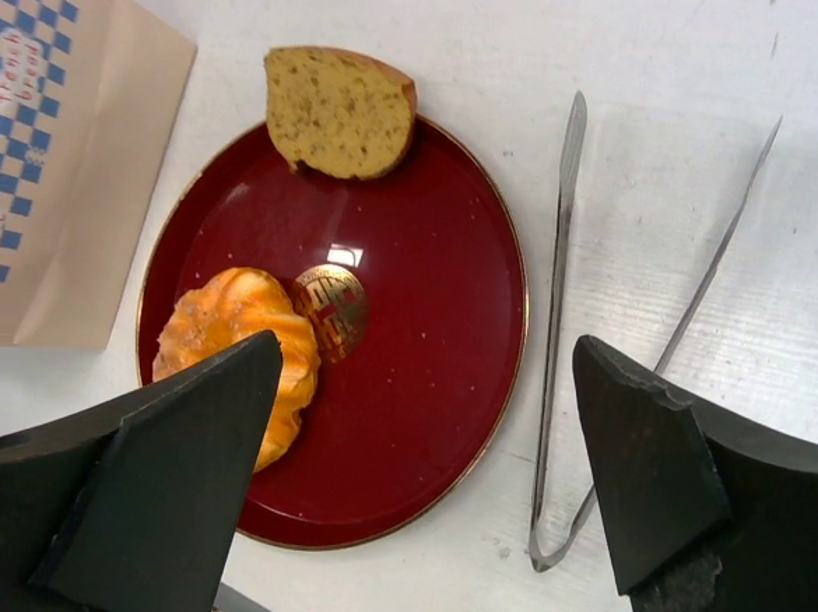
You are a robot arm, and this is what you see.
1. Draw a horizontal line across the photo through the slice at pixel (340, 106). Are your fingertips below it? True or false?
true
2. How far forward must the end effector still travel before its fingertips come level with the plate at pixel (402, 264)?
16.4 centimetres
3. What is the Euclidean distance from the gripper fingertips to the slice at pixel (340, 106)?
25.2 centimetres
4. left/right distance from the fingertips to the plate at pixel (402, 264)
2.6 centimetres to the left
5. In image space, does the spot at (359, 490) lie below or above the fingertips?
below
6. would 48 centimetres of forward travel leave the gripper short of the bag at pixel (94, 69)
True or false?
false
